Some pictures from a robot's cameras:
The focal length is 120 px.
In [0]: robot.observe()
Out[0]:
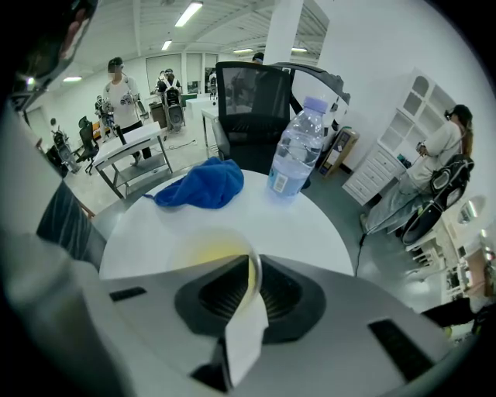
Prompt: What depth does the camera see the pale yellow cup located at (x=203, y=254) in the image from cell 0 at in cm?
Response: 12.4 centimetres

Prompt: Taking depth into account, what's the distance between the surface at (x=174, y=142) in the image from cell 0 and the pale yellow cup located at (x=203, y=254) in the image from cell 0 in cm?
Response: 261.4 centimetres

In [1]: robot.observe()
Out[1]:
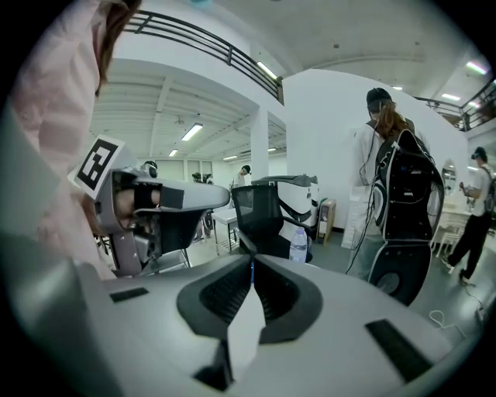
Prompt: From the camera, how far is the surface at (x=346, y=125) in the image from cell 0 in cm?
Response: 129.1 centimetres

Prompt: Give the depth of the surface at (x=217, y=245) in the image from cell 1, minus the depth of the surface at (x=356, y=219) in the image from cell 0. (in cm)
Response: 81.4 centimetres

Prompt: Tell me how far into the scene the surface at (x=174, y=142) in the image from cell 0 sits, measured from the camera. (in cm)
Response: 193.4 centimetres

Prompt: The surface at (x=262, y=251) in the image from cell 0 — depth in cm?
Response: 18.1 centimetres

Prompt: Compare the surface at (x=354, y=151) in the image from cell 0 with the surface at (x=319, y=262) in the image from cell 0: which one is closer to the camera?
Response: the surface at (x=319, y=262) in the image from cell 0

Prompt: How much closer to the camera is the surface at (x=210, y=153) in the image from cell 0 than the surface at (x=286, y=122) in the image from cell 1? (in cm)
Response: 65.9 centimetres

